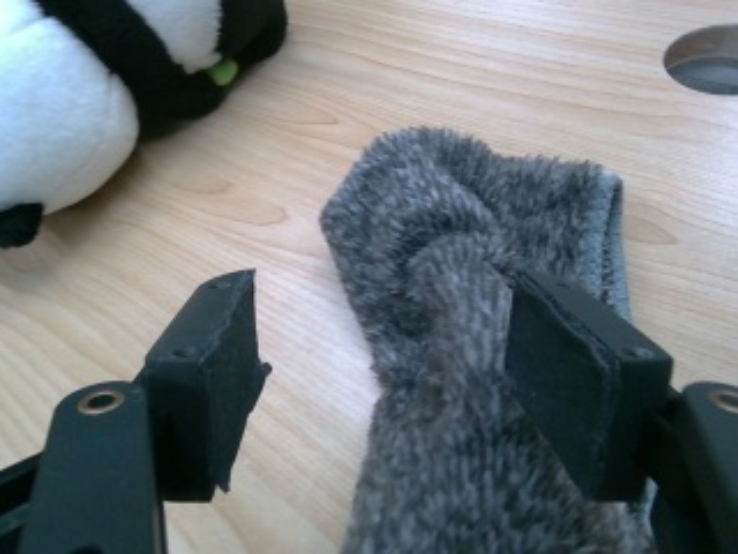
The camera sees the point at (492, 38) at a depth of eleven inches.
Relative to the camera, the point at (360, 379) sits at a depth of seven inches.
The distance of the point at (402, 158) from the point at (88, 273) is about seven inches.
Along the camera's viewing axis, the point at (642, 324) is seven inches out.
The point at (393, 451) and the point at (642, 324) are four inches apart.
